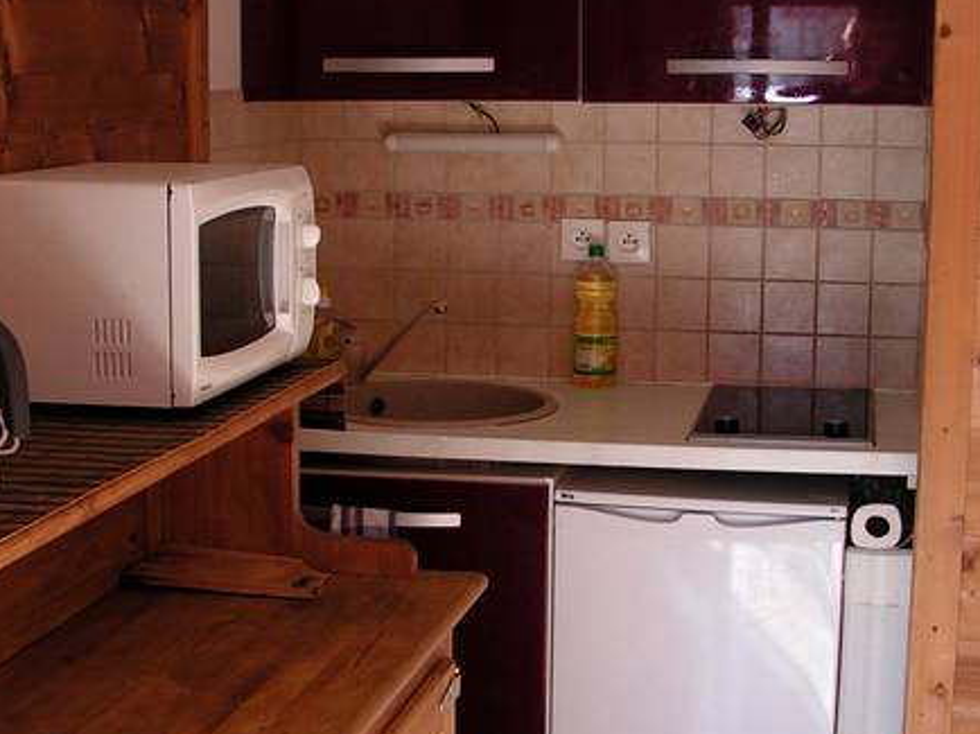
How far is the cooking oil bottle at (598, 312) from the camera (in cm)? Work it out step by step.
Endpoints: (595, 239), (594, 386)
Real size ≈ 28.2 cm
Size in pixels = √((595 − 594)² + (386 − 239)²) = 147 px
Focal length ≈ 1880 px
Distance from the camera = focal length × real size / size in pixels = 1880 × 28.2 / 147 = 360.7 cm
